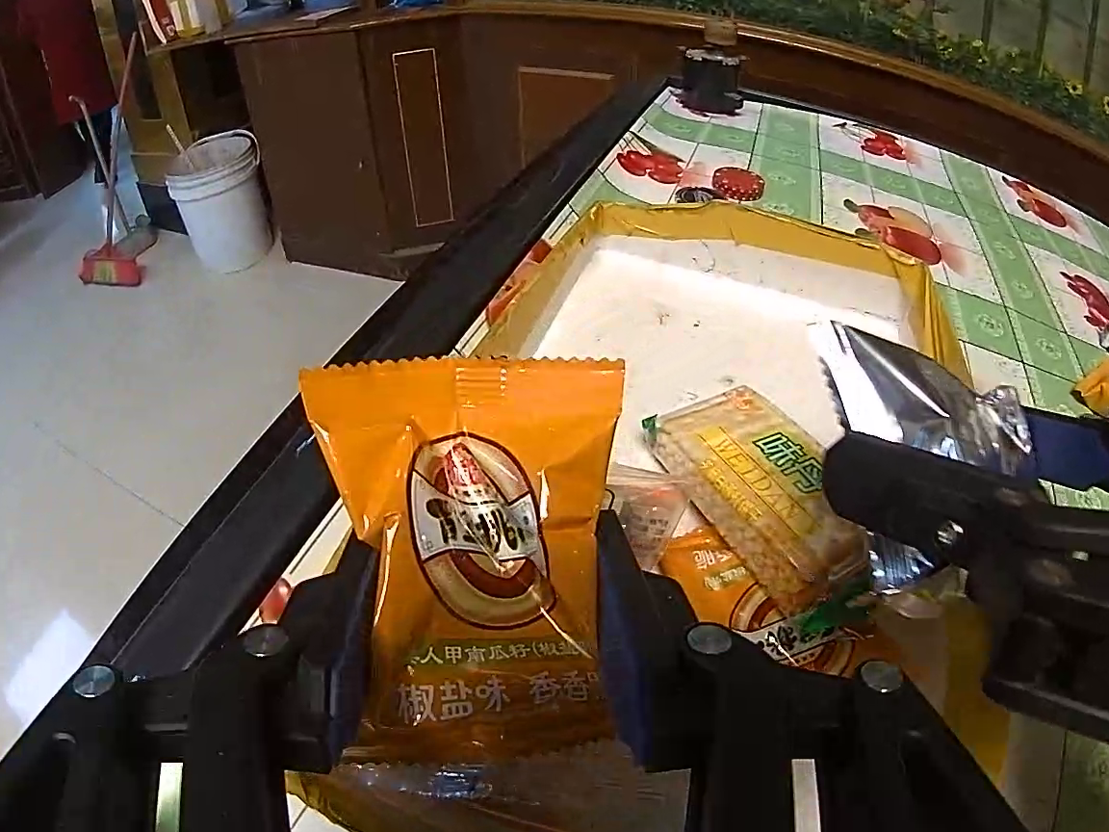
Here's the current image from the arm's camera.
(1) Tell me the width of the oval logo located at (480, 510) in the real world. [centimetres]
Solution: 2 cm
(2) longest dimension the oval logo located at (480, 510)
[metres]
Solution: 0.04 m
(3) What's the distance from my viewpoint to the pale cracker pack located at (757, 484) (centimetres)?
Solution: 17 cm
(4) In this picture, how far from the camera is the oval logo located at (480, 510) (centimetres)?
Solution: 10 cm
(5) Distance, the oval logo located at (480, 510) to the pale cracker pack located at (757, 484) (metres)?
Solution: 0.11 m
